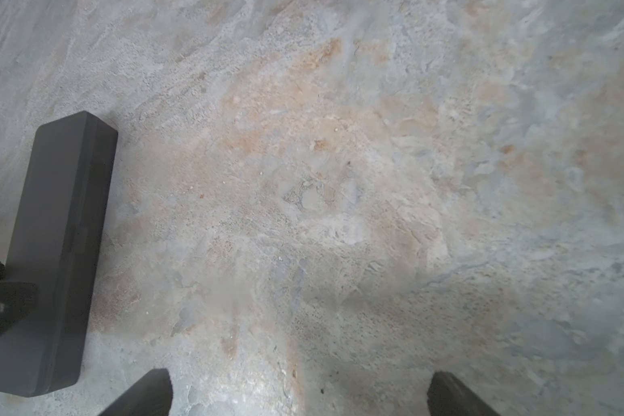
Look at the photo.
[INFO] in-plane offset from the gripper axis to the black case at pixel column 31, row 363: 18.2 centimetres left, 7.2 centimetres down.
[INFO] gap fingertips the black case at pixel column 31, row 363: 20.5 centimetres.
